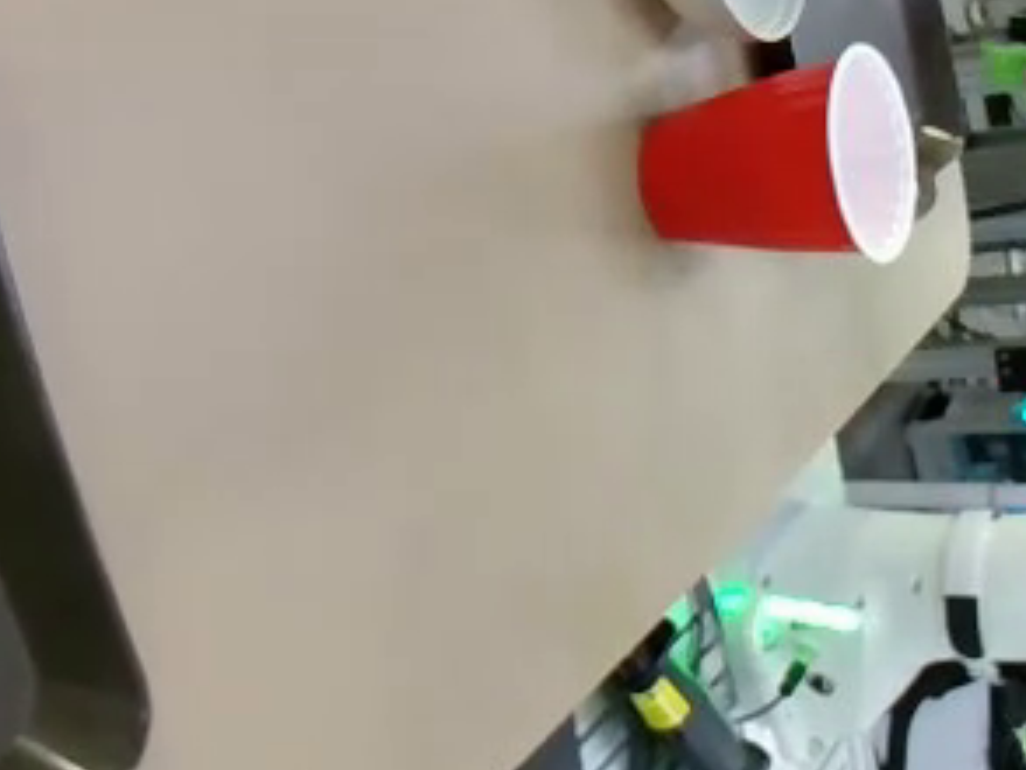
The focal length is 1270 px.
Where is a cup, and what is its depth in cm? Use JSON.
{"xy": [793, 162], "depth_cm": 53.4}
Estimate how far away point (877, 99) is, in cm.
57.1
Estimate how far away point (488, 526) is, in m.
0.49
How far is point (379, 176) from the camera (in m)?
0.45
